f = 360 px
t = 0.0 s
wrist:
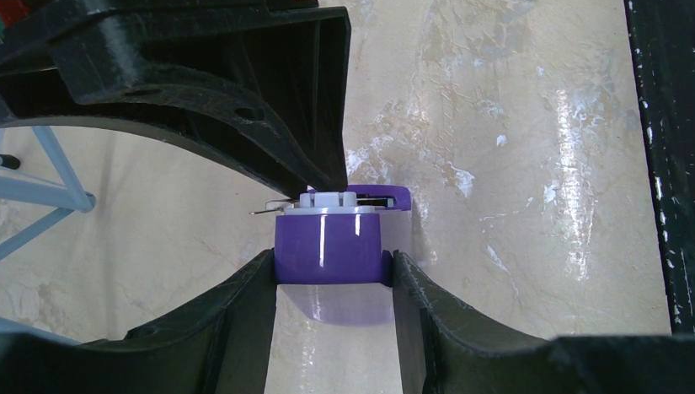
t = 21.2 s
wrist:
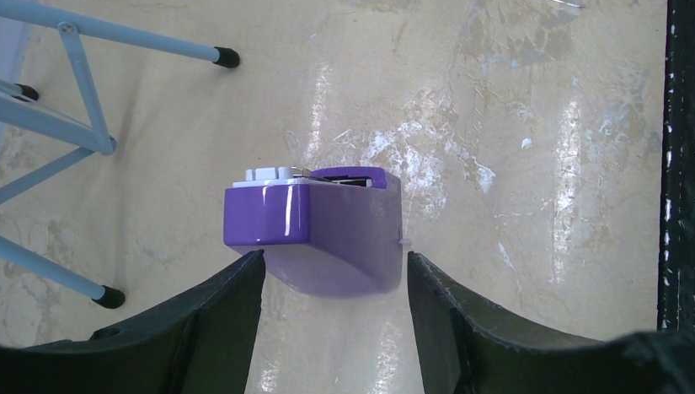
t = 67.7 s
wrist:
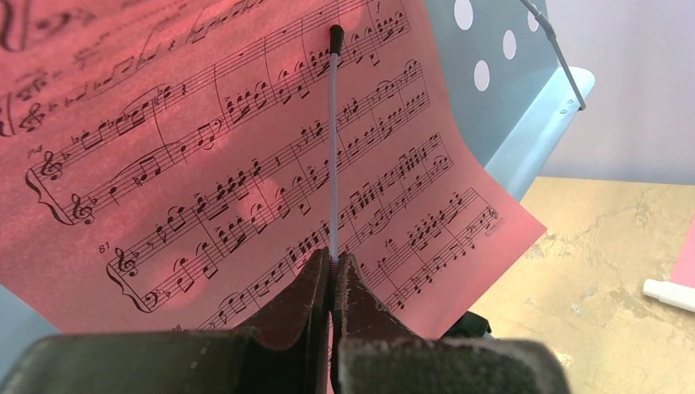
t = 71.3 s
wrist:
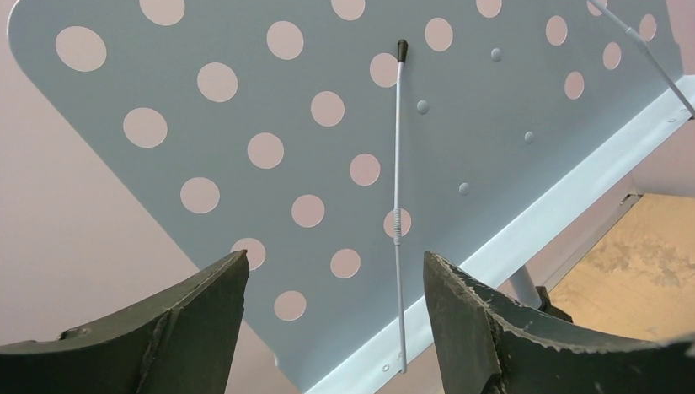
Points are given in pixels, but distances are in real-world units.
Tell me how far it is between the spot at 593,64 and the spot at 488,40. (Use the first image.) 9.1 cm.
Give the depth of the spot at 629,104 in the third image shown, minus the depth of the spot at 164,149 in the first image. 25.2 cm.
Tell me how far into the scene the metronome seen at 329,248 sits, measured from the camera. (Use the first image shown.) 12.5 cm.
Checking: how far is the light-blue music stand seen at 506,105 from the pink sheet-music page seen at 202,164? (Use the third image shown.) 21.9 cm.
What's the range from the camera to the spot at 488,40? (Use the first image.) 33.1 cm.
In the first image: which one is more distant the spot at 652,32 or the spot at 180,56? The spot at 652,32.
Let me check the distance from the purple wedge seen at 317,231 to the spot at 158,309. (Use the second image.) 7.6 cm.
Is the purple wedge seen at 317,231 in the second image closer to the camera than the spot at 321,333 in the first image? Yes.
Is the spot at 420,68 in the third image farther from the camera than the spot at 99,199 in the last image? No.
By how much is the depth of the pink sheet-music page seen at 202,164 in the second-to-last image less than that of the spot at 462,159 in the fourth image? 10.9 cm.
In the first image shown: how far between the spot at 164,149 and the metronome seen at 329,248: 34.2 cm.
